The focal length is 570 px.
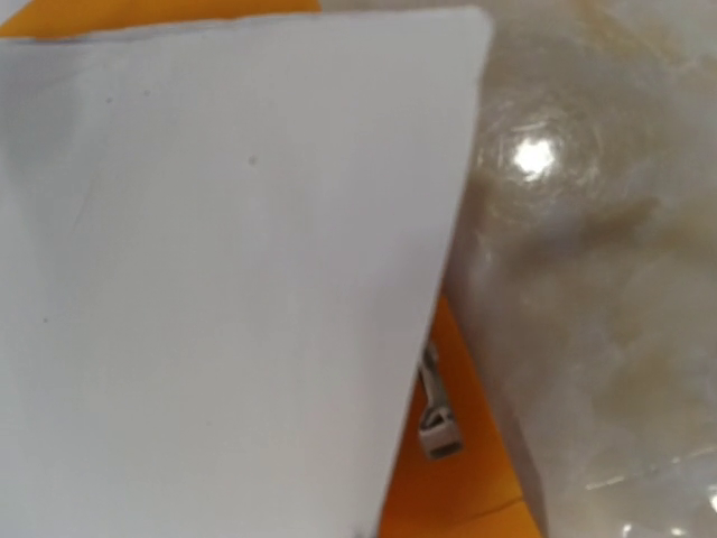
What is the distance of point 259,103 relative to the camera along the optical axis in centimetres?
15.3

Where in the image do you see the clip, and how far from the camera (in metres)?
(439, 420), 0.133 metres

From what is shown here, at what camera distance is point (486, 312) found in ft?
0.489

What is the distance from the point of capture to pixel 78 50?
0.574ft

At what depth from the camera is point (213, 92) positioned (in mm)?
157

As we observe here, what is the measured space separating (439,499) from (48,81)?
182 mm

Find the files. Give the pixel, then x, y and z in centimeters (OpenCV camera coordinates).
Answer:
[225,281], at (-3.5, 0.3, 15.4)

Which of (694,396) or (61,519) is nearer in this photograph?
(694,396)

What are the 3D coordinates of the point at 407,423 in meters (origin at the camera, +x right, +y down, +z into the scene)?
(0.014, 0.041, 0.149)

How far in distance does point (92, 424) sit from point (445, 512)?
110 millimetres

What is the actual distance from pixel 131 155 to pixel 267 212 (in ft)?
0.164

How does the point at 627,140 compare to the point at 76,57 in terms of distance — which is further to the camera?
the point at 76,57

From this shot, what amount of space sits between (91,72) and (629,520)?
21.1 cm

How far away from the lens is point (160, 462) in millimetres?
159

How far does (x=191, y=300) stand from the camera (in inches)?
6.20

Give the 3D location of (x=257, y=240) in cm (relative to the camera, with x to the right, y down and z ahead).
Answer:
(-2.6, -0.8, 15.1)

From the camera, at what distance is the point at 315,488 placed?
0.147 meters

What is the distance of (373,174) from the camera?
0.143 meters
